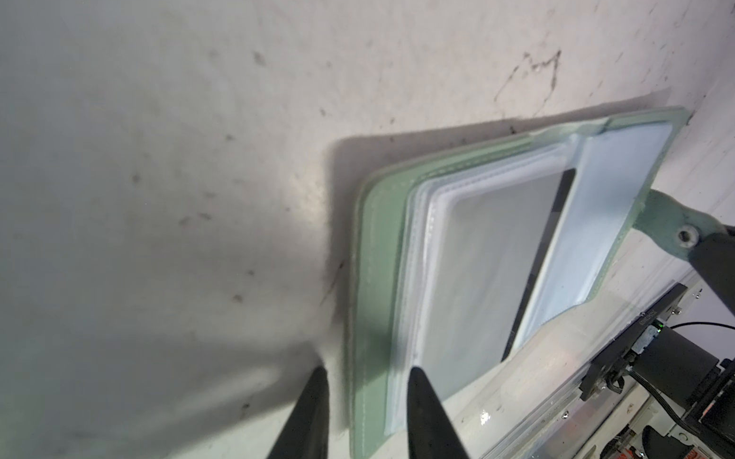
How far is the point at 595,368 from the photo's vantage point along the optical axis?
1.162 ft

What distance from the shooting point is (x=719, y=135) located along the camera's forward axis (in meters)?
0.193

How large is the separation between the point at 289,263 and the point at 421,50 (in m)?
0.051

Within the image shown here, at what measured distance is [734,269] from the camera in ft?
0.419

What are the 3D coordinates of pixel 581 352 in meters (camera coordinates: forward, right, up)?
(0.286, 0.189, -0.101)

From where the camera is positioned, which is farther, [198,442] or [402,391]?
[402,391]

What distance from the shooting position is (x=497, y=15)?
0.067 m

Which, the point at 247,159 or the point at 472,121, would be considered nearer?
the point at 247,159

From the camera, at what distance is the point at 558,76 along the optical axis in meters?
0.087

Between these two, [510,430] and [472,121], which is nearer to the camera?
[472,121]

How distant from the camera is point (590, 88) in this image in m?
0.098

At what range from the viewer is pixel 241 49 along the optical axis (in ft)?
0.157

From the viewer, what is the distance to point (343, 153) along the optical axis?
6.6 cm

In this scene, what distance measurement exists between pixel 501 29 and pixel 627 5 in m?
0.053

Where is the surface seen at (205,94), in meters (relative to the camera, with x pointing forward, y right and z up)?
(0.049, -0.025, 0.020)

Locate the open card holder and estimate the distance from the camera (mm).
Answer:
(490, 268), 110 mm

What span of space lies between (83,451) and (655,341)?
0.527 metres
